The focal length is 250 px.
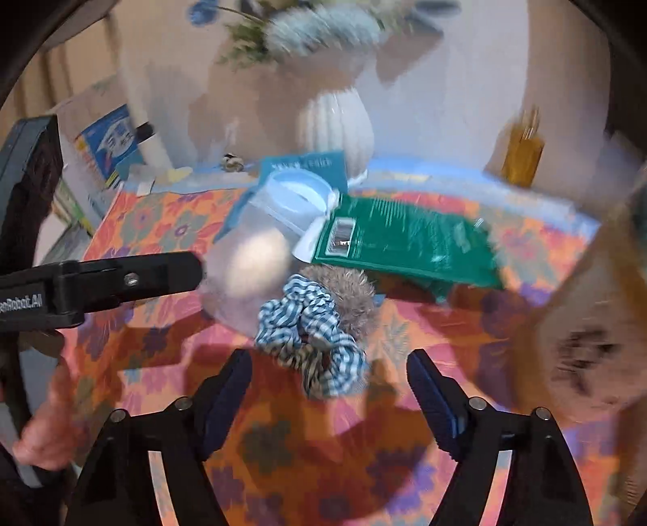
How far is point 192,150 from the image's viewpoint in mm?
386

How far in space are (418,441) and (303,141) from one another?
27.7cm

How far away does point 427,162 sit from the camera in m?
0.318

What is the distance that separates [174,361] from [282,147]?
354 millimetres

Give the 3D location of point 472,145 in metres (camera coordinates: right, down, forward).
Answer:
(0.213, -0.207, 0.278)

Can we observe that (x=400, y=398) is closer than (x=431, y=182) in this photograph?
Yes

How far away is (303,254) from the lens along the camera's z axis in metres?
0.150

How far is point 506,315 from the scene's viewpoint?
0.151m

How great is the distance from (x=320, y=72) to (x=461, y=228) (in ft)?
0.652

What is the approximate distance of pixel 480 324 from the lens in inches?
5.94

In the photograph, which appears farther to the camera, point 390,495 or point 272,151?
point 272,151

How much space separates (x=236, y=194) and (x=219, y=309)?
0.181 m

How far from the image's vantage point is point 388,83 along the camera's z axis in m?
0.244

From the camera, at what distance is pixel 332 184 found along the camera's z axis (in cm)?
23.6

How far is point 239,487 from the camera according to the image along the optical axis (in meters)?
0.102

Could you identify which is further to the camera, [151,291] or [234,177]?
[234,177]

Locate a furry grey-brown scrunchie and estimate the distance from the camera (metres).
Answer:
[350, 291], 0.137 metres

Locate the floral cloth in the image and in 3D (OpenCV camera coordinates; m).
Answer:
(303,457), at (-0.013, 0.094, 0.114)

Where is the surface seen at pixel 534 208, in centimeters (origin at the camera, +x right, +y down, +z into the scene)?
(26.6, -10.0, 22.5)

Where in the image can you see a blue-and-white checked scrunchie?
[313, 344]
